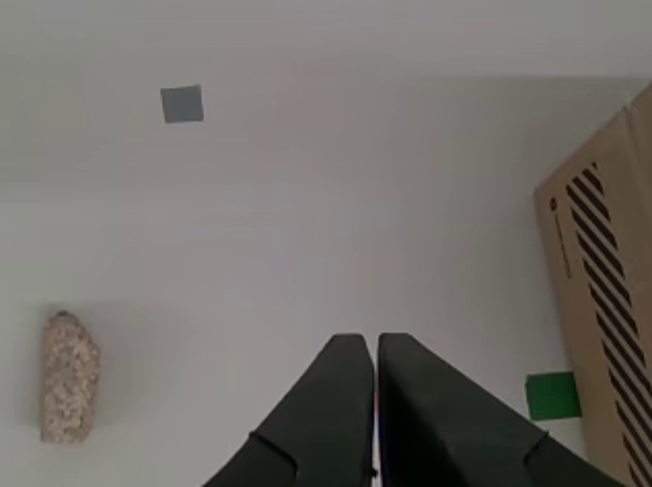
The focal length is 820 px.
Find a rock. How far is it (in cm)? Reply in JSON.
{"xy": [73, 360], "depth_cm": 39.4}
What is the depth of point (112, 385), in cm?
41.0
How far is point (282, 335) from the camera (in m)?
0.432
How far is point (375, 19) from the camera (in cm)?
51.6
